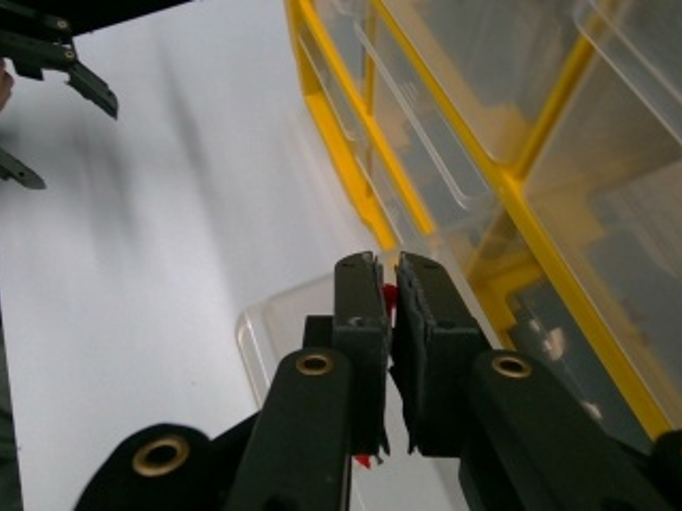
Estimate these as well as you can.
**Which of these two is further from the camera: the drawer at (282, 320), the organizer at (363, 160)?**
I'd go with the organizer.

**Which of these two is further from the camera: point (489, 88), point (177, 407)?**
I'd go with point (177, 407).

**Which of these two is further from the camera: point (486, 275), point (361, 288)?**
I'd go with point (486, 275).

